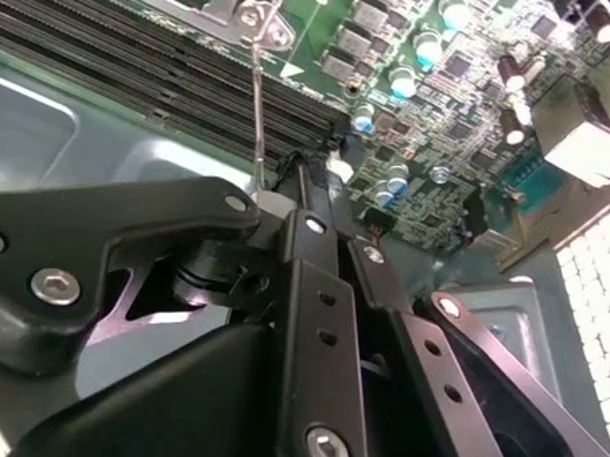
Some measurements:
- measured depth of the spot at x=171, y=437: 0.065 m
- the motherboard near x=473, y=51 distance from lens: 0.183 m
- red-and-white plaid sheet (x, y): Not found
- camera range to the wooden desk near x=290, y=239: Not in this picture
